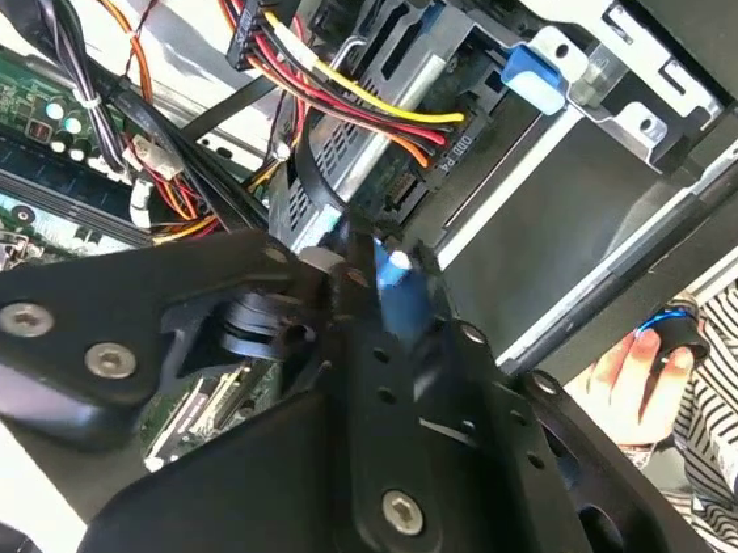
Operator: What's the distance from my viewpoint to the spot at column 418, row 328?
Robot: Roughly 0.127 metres from the viewpoint.
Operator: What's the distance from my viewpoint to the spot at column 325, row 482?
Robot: Roughly 0.070 metres from the viewpoint.
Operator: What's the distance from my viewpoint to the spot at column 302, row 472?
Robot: Roughly 0.070 metres from the viewpoint.
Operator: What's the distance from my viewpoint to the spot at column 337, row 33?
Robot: Roughly 0.230 metres from the viewpoint.
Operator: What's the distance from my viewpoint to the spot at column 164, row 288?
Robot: Roughly 0.084 metres from the viewpoint.
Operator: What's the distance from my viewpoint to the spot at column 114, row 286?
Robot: Roughly 0.079 metres from the viewpoint.
